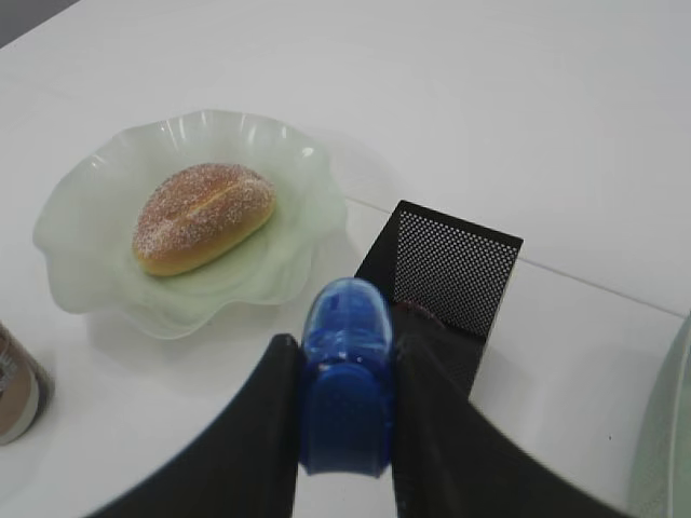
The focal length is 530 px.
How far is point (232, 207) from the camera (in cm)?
38.7
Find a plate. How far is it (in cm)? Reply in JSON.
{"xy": [77, 232], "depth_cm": 39.5}
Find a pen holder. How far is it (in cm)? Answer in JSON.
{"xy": [445, 292], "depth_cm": 34.0}
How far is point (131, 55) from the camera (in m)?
0.63
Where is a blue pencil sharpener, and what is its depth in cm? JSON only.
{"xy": [346, 366], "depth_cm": 9.7}
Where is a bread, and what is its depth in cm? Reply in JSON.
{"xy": [202, 216], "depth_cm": 37.5}
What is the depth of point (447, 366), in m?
0.27
